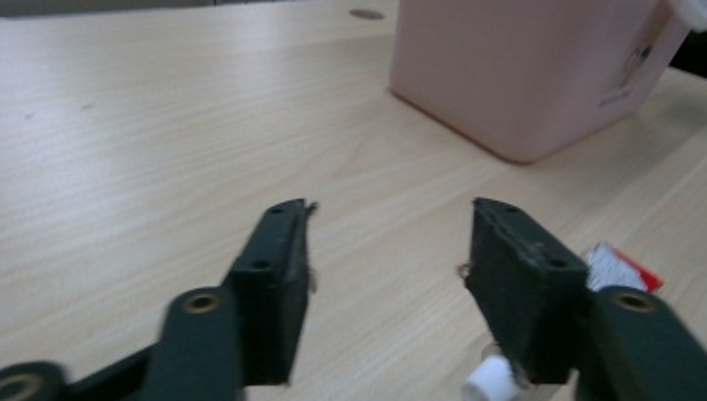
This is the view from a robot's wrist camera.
Operator: Next, the distance between point (394, 274) and point (161, 220). In inches, please. Number only.
Robot: 4.6
Operator: Guess how far point (109, 316) is from the lens. In inches, please. Number only.
Robot: 6.2
Operator: Point (471, 105) — depth, in inches? Number only.
Robot: 11.6
Operator: Pick the farther one: point (490, 226) or point (329, 31).
Robot: point (329, 31)
Operator: How much distance separates the camera from point (161, 220), in inches? Number only.
Robot: 8.0
